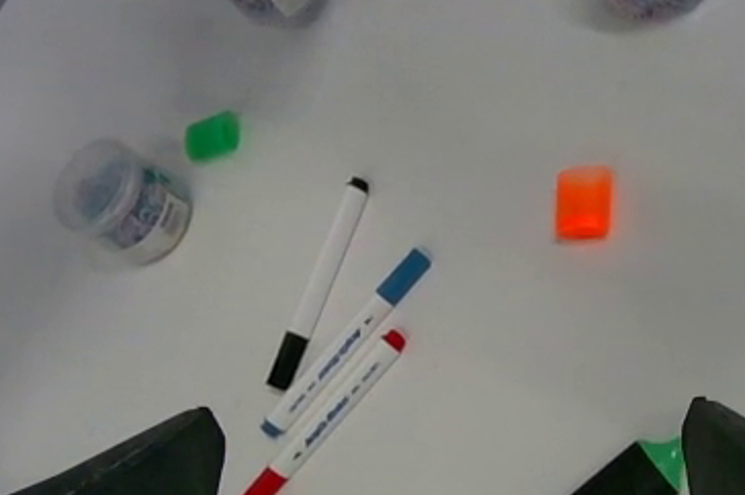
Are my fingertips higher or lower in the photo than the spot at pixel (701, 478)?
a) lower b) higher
b) higher

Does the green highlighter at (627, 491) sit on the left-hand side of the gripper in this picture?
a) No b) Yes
a) No

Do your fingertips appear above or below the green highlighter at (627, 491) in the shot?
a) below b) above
b) above

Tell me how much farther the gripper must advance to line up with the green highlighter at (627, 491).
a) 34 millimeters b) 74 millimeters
b) 74 millimeters

